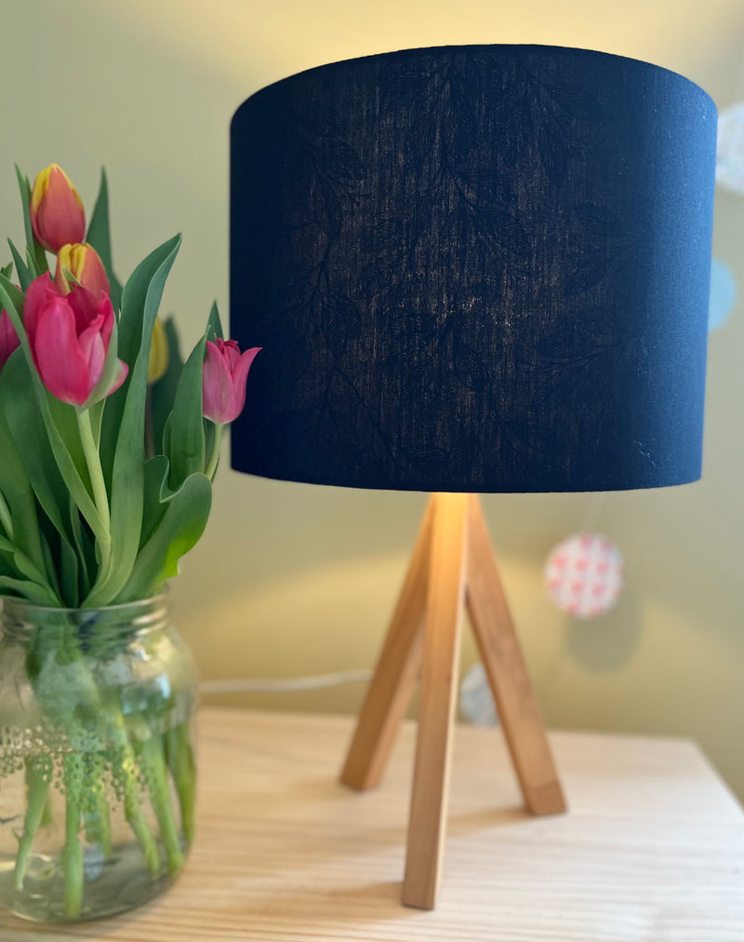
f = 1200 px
Between the white electrical cord at (283, 682) and the lamp leg at (436, 700), the nearer to the camera turns out to be the lamp leg.
The physical width of the white hanging ornament at (584, 574) comes out to 2.0 inches.
Looking at the green tulip leaf at (130, 419) and the white hanging ornament at (584, 574), the camera sits closer to the green tulip leaf.
Between the green tulip leaf at (130, 419) and the lamp leg at (436, 700), the distance is 7.9 inches.
